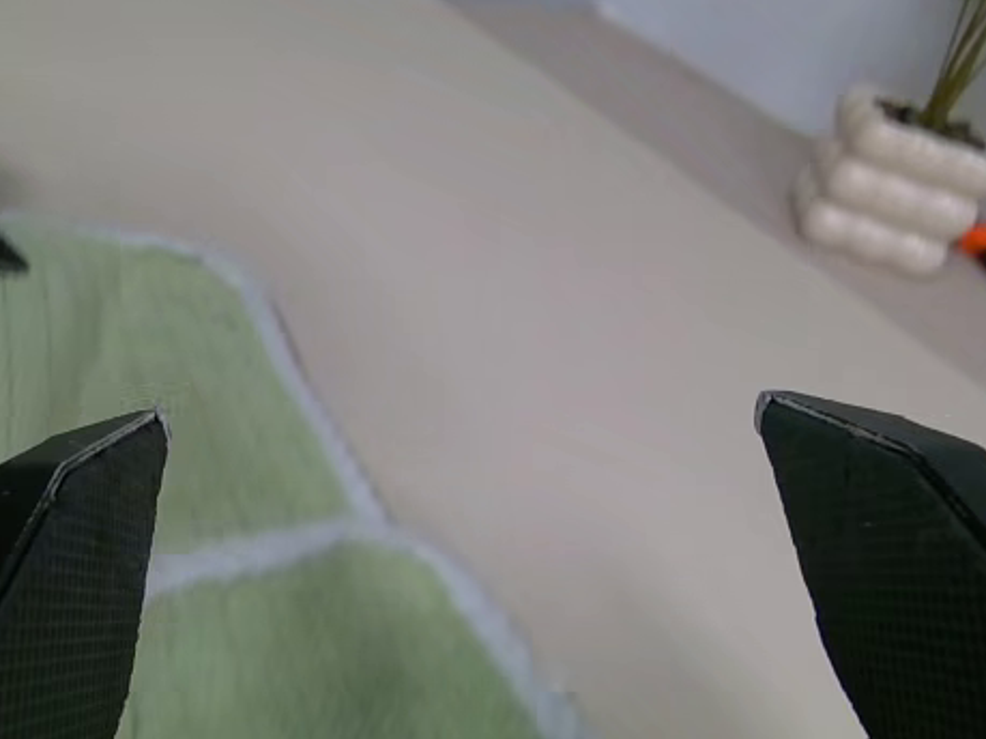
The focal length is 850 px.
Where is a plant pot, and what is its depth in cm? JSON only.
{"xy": [890, 190], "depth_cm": 48.4}
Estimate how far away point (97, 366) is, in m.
0.275
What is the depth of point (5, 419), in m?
0.245
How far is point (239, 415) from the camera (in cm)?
27.7
